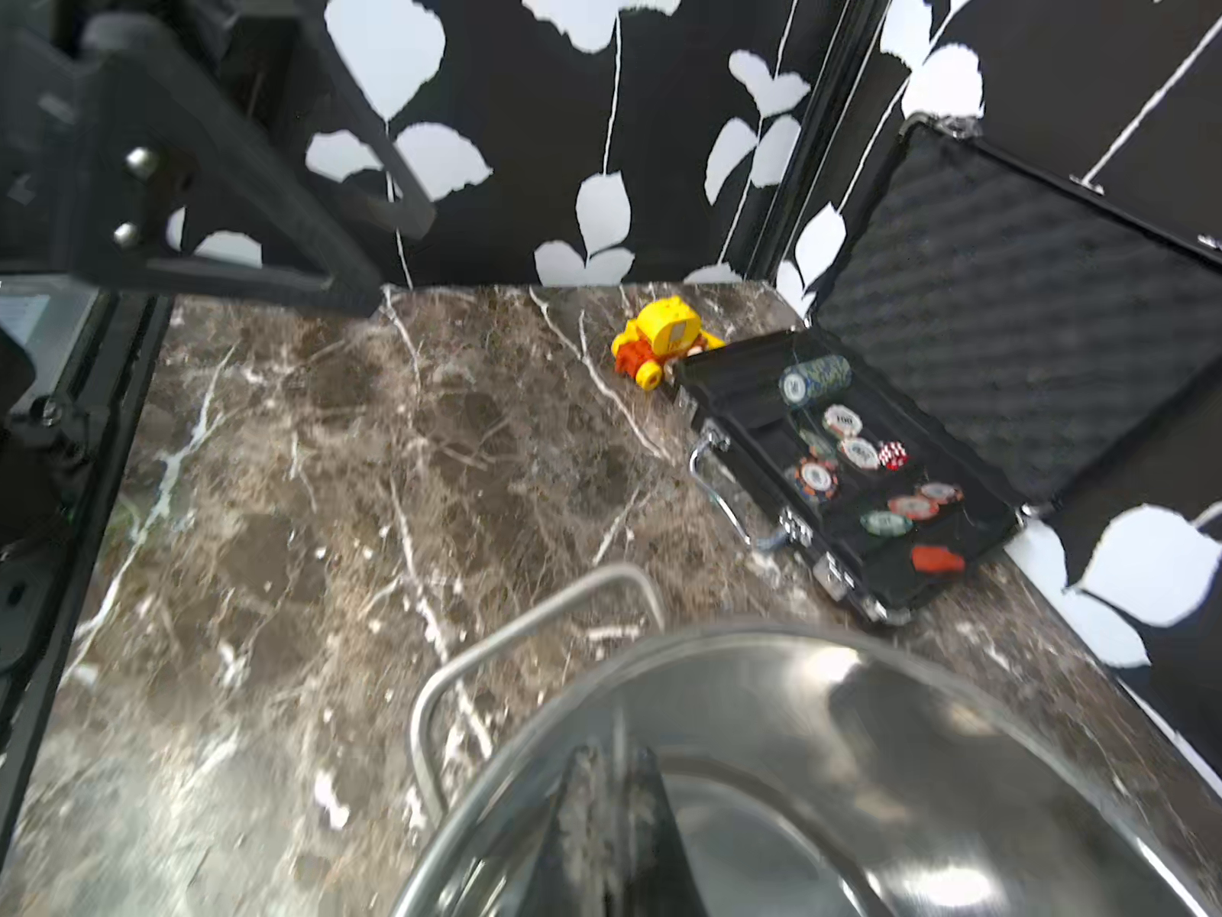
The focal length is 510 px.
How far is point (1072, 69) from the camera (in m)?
0.416
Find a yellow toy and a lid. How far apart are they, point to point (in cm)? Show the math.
Yellow toy: pixel (664, 335), depth: about 51.3 cm
Lid: pixel (1031, 313), depth: about 42.8 cm
Offset across the image: about 29.6 cm
Depth offset = 51.3 - 42.8 = 8.5 cm
Straight-line distance = sqrt(offset across the image^2 + depth offset^2) = sqrt(29.6^2 + 8.5^2) = 30.8 cm
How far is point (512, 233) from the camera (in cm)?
62.5
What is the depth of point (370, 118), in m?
0.222
